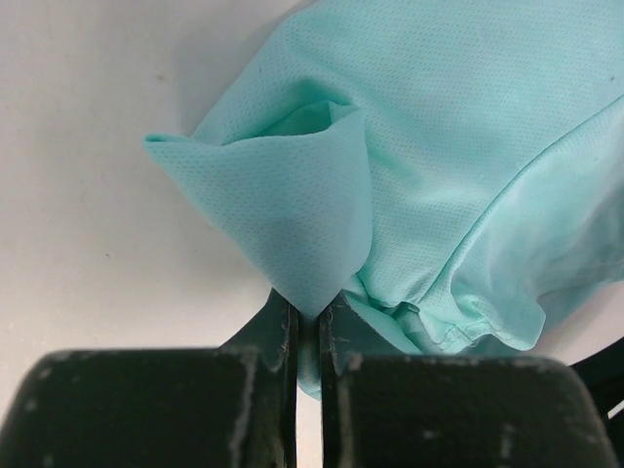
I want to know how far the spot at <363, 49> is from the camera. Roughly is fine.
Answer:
Approximately 126 mm.
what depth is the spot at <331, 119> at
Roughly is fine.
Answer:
Approximately 130 mm.
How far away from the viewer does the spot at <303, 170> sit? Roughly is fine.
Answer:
Approximately 102 mm.
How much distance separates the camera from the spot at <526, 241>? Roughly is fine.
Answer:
Approximately 192 mm.
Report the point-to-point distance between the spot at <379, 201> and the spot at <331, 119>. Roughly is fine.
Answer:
Approximately 39 mm.
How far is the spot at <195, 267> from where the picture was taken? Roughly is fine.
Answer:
Approximately 149 mm.
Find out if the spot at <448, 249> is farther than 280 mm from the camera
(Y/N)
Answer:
N.
